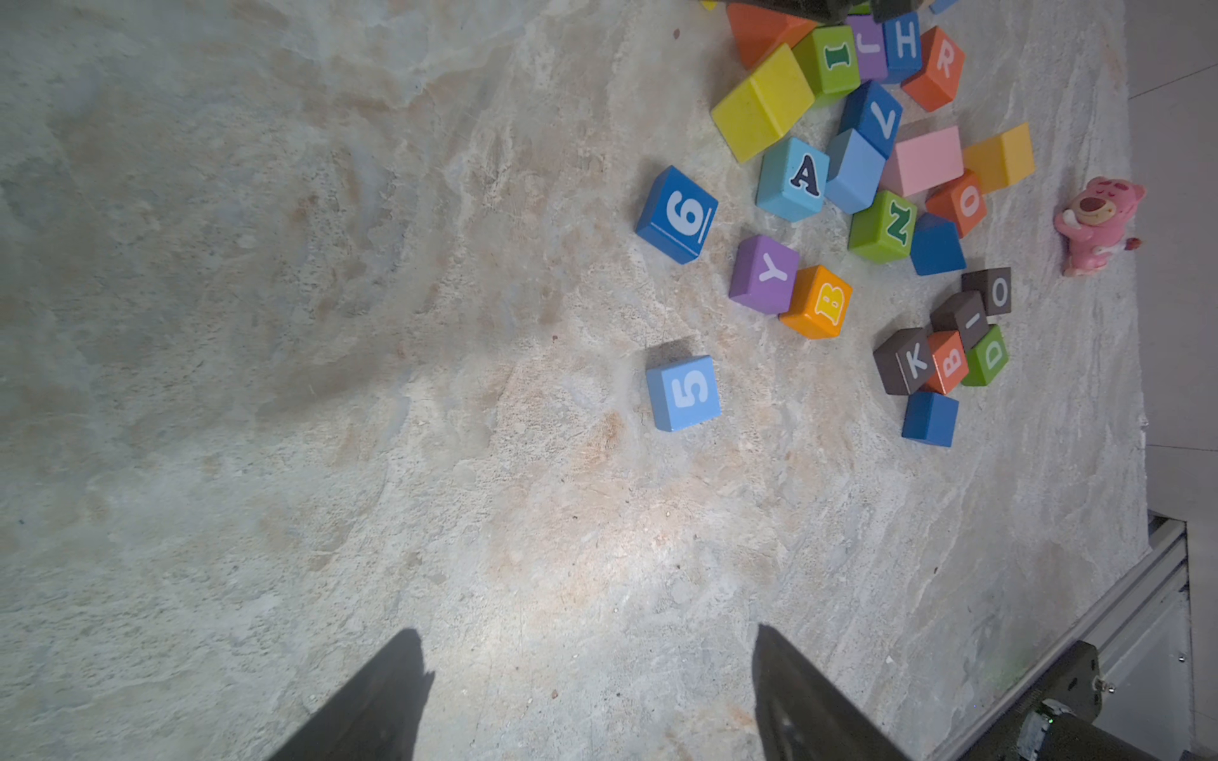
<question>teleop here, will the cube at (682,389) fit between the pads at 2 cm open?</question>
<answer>no</answer>
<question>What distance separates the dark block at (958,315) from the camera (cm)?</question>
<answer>It's roughly 27.9 cm from the lens.</answer>
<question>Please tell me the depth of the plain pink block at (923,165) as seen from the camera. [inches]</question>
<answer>The camera is 10.0 in from the plain pink block at (923,165).</answer>
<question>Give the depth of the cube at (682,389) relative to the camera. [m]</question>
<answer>The depth is 0.203 m.</answer>
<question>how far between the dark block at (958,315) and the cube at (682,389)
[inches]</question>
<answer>Around 8.6 in, point to point.</answer>
